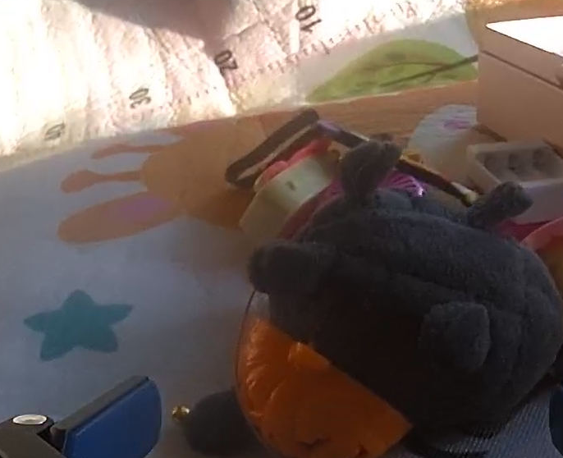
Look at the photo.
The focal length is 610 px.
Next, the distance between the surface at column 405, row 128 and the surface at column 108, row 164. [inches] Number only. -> 7.7
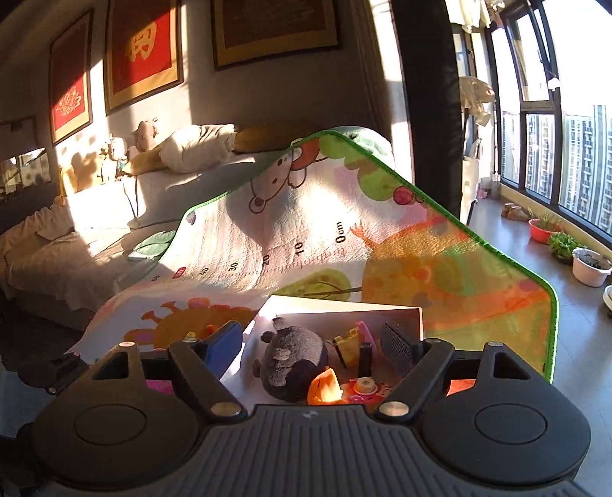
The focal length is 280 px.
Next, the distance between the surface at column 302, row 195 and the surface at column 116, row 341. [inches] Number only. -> 19.4
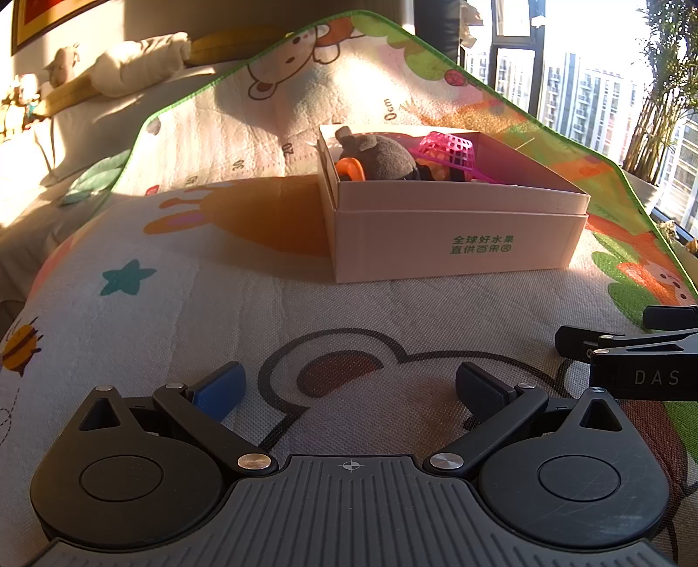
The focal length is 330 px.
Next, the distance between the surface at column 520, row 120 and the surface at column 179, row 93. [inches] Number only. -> 42.2
